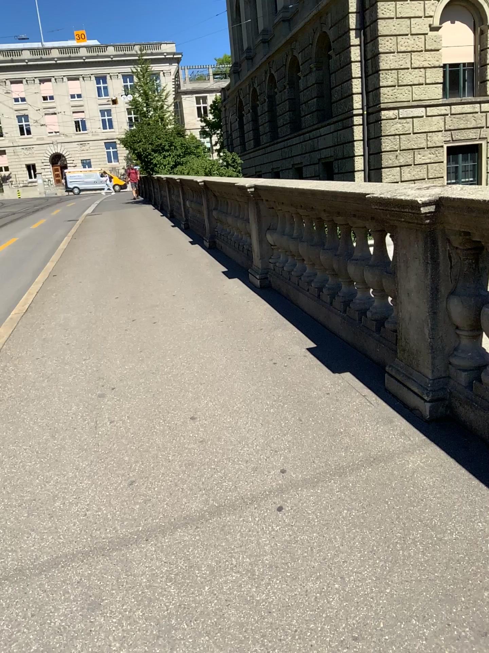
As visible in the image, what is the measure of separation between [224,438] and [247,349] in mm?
1292

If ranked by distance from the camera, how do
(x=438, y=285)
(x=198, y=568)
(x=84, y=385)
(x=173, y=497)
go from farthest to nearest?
1. (x=84, y=385)
2. (x=438, y=285)
3. (x=173, y=497)
4. (x=198, y=568)

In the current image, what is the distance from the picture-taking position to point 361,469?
7.55 ft

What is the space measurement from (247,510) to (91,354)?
240 cm

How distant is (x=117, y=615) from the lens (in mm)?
1717

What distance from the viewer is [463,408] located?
8.07 ft

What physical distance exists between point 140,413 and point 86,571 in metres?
1.23

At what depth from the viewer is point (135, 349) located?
4164 mm

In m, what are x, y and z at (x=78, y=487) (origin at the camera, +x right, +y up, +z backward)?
(-0.75, -0.73, -2.44)

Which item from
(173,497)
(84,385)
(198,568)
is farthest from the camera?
(84,385)

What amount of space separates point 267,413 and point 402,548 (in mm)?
1187

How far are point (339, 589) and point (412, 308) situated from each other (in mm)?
1458

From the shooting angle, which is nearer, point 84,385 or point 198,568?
point 198,568

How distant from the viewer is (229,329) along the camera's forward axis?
441 centimetres

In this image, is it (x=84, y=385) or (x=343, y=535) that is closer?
(x=343, y=535)

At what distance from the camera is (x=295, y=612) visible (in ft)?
5.39

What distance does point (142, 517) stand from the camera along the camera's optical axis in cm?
217

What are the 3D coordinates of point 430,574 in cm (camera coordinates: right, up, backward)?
(59, -79, -172)

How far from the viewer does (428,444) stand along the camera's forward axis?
240 cm

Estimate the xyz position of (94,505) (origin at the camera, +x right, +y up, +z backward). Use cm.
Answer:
(-64, -76, -230)

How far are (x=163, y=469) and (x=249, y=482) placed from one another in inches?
17.1

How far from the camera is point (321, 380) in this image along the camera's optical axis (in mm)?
3266
